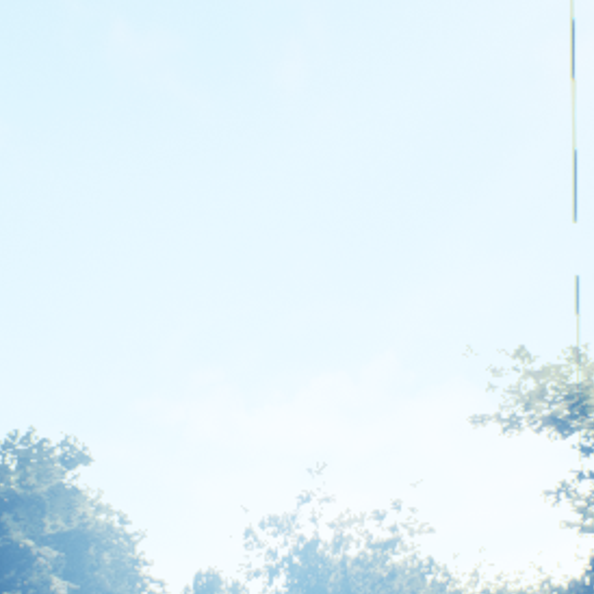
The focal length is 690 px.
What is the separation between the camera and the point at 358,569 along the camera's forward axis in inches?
2093

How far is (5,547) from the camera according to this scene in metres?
57.9

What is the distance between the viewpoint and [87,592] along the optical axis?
232 feet

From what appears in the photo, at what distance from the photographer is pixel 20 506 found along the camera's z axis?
6288 centimetres

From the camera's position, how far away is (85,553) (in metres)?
68.5

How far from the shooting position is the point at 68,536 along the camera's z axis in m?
71.0

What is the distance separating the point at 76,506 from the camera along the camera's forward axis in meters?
74.4
